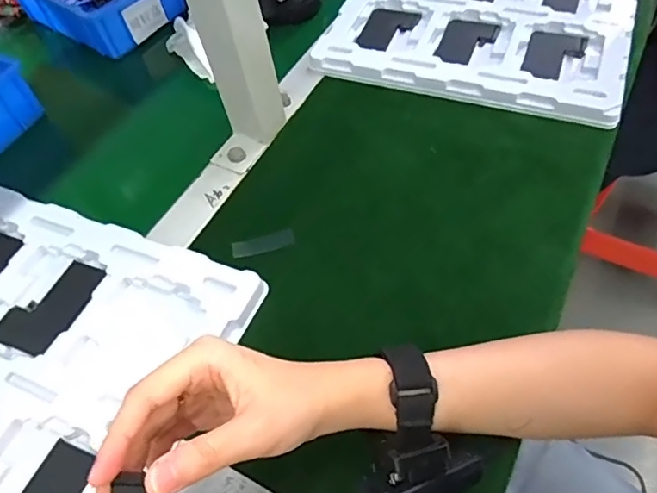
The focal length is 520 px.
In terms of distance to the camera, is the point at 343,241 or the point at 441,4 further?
the point at 441,4

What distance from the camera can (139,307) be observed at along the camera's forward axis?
1.364ft

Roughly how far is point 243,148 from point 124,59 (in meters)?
0.244

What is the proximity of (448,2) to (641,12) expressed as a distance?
0.212 m

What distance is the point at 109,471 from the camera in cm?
23.4

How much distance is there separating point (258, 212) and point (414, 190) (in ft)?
0.452

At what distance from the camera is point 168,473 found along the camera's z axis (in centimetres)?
22.4

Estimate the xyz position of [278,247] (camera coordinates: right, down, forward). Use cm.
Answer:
(-4.1, 0.1, 43.8)

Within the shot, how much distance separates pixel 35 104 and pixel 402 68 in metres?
0.389

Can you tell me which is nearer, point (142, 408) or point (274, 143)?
point (142, 408)

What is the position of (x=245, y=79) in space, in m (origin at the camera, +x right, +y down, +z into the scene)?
(-0.071, -0.144, 0.452)

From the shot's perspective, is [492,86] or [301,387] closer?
[301,387]

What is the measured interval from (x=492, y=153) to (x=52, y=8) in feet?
1.764

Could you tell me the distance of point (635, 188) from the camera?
1.284m

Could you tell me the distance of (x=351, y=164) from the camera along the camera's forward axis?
0.477 metres

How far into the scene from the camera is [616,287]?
1.112m

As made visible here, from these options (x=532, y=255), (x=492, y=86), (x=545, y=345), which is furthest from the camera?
(x=492, y=86)

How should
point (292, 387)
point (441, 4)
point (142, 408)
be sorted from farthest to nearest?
point (441, 4) > point (292, 387) > point (142, 408)

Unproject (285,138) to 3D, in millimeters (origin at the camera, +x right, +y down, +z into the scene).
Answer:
(-41, -105, 507)

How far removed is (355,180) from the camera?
1.517ft

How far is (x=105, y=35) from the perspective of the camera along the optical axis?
0.597 metres

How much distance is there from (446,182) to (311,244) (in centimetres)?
13.3

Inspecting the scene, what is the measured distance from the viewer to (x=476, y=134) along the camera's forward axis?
0.483 m
